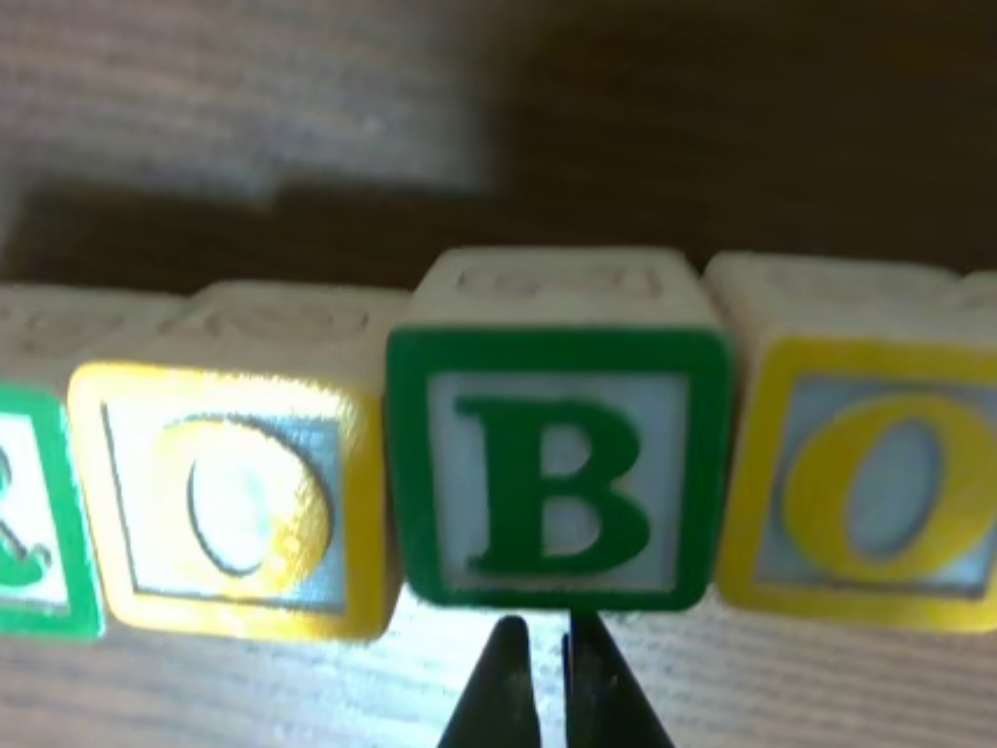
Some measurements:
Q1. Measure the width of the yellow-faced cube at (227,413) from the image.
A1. 2.9 cm

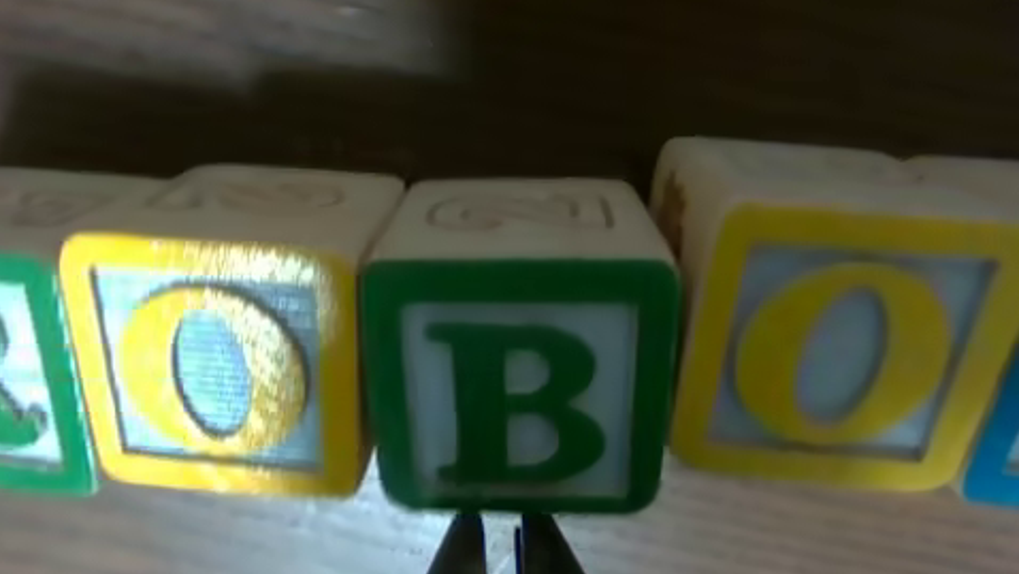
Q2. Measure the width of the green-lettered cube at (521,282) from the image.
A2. 3.0 cm

